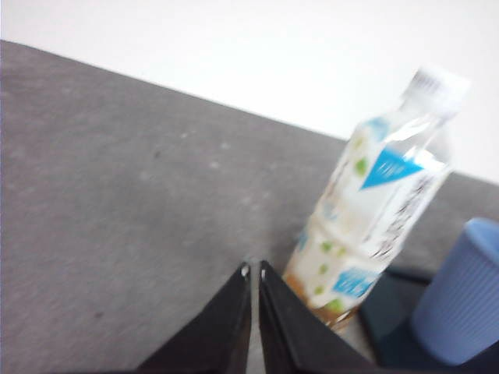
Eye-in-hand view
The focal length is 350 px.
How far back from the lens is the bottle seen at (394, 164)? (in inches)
7.9 inches from the camera.
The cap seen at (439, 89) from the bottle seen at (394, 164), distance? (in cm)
I get 4.6 centimeters.
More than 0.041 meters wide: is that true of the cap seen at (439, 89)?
No.
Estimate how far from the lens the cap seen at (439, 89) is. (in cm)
Maybe 19.6 centimeters.
